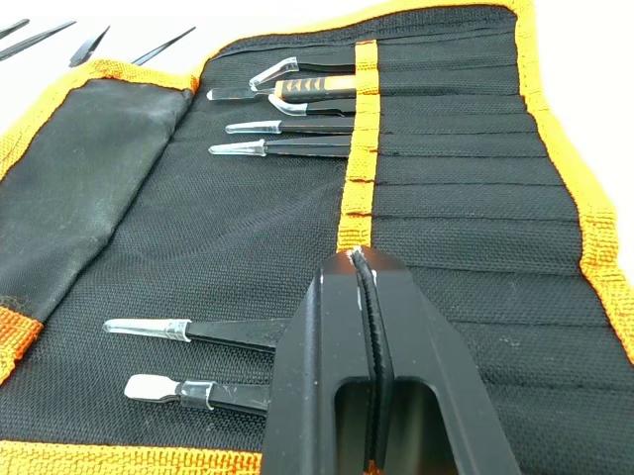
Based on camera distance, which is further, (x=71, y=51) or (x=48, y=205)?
(x=71, y=51)

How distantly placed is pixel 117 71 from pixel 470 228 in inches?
6.98

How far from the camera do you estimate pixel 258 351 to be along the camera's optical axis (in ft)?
0.324

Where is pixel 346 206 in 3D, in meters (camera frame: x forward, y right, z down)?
(0.123, 0.009, -0.009)

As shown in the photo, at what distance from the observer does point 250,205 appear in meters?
0.138

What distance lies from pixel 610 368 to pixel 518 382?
0.80 inches

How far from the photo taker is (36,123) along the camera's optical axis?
0.159m

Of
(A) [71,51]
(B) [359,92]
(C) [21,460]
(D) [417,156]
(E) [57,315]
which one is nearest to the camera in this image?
(C) [21,460]

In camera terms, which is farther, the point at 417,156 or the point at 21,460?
the point at 417,156

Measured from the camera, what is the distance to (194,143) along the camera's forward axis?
16.6 cm

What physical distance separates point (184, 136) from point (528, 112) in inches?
5.55

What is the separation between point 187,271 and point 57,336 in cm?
4.0

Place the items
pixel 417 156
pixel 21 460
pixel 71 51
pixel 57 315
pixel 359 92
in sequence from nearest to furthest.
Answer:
pixel 21 460 → pixel 57 315 → pixel 417 156 → pixel 359 92 → pixel 71 51

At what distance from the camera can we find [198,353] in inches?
3.96

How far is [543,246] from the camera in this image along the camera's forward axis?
10.6cm

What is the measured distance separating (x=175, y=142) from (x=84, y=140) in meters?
0.036

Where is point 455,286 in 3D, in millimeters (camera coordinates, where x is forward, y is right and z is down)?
(103, 37, 14)

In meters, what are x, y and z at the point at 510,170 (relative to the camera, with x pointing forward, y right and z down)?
(0.126, 0.063, -0.021)

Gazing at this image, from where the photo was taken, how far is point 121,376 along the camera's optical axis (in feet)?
0.328

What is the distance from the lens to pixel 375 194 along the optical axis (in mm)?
126

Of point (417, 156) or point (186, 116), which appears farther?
point (186, 116)

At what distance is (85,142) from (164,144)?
0.031 meters

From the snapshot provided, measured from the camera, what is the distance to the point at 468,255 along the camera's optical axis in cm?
10.7
